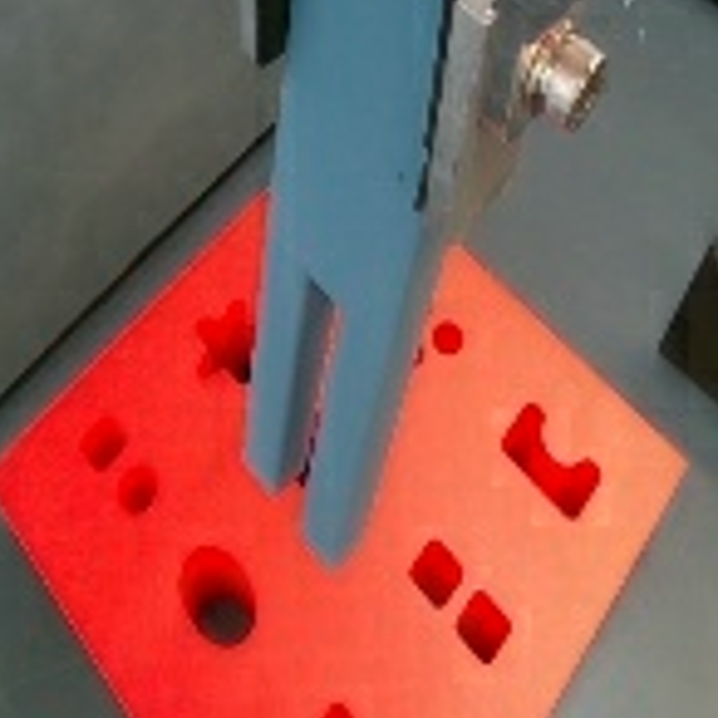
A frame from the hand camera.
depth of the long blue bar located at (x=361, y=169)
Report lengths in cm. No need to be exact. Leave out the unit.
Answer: 15
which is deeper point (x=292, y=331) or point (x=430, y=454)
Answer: point (x=430, y=454)
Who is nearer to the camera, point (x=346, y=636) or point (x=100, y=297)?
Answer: point (x=346, y=636)
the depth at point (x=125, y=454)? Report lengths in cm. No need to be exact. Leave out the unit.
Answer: 35
